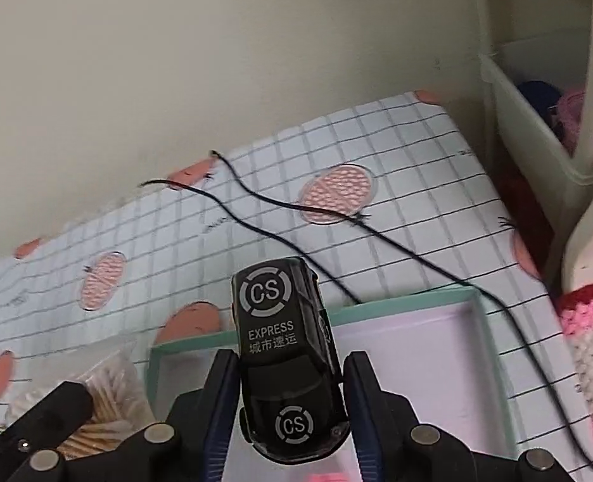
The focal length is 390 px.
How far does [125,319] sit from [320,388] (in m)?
0.278

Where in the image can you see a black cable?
(409, 253)

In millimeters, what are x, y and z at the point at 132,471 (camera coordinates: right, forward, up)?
(-32, 61, -44)

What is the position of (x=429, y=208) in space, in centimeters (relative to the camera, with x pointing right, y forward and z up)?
(10.3, 29.1, 2.6)

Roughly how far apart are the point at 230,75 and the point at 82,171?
244 millimetres

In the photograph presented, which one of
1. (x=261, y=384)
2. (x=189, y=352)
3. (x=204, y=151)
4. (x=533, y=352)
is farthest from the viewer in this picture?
(x=204, y=151)

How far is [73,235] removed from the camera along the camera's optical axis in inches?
17.28

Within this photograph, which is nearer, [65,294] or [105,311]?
[105,311]

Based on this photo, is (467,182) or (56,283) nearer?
(467,182)

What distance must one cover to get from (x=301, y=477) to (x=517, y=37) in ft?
1.583

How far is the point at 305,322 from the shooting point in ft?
0.388

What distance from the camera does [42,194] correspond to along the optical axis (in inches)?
18.89

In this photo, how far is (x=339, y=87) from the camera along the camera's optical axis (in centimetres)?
42.1

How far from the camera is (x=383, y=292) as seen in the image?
263 mm

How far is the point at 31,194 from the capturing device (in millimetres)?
477

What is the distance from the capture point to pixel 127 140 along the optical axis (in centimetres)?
44.3

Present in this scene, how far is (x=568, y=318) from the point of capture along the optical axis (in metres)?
0.205

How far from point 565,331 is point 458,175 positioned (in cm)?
15.3

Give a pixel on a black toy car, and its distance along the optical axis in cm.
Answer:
(290,370), 11.0 cm
